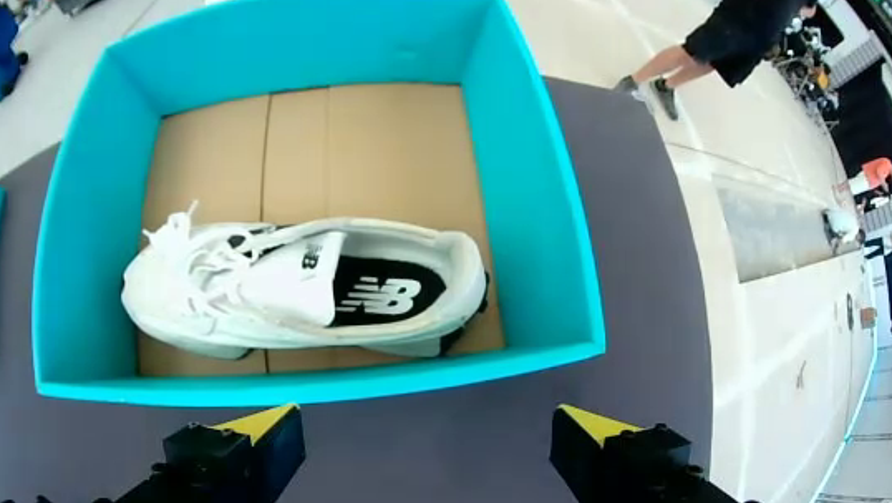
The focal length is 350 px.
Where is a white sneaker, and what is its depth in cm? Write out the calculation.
Position in the image: (299, 291)
Edge pixels: (301, 348), (307, 223)
Apparent size = √((307 − 301)² + (348 − 223)²) = 125 px
True size ≈ 7.2 cm
Distance from the camera = focal length × true size ÷ apparent size = 350 × 7.2 ÷ 125 = 20.2 cm
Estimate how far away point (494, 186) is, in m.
0.297
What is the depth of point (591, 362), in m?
0.320
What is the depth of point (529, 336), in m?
0.260
